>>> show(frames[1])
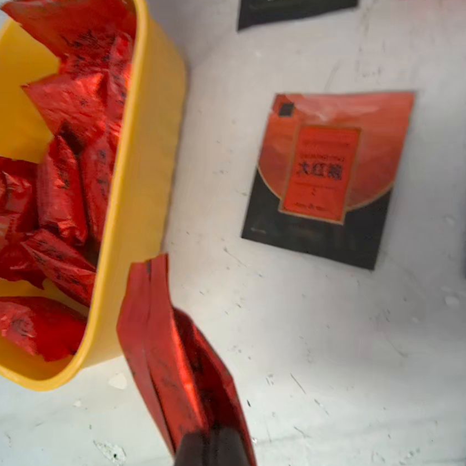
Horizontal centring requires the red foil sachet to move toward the right.
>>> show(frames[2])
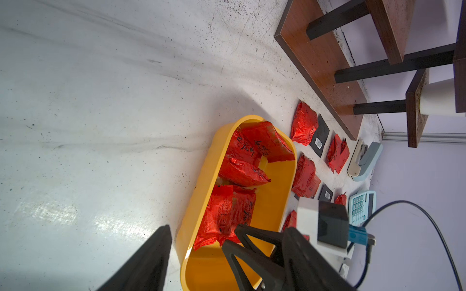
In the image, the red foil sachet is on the right.
